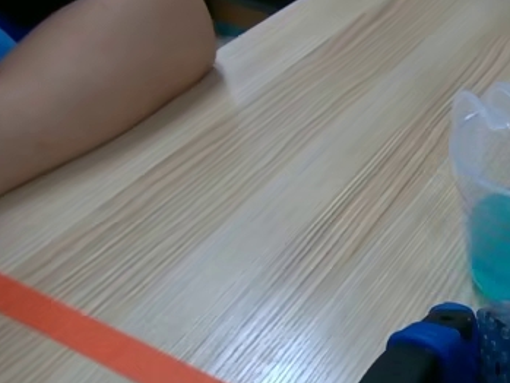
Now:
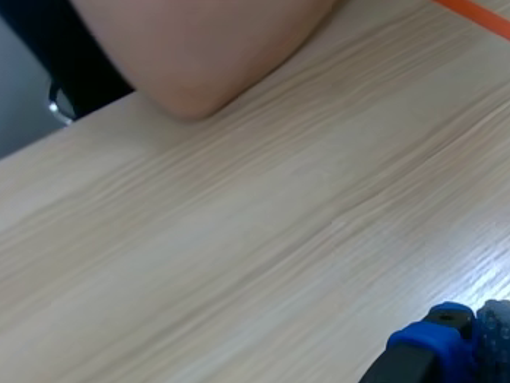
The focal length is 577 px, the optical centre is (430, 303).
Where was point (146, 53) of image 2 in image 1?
out of view
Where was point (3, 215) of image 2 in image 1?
out of view
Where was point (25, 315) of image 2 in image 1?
out of view
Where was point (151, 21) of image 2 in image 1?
out of view
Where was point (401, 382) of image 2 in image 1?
on the gripper
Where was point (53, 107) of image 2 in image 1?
out of view
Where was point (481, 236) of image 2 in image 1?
out of view
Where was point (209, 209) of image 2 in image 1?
out of view
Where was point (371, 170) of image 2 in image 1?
out of view
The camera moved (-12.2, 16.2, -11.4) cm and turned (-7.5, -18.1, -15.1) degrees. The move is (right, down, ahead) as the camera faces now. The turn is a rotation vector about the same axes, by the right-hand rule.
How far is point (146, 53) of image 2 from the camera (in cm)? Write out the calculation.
Match in image 1: out of view, so can't triangulate
Estimated depth ≈ 36.6 cm
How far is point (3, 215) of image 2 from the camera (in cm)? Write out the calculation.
Match in image 1: out of view, so can't triangulate
Estimated depth ≈ 37.2 cm
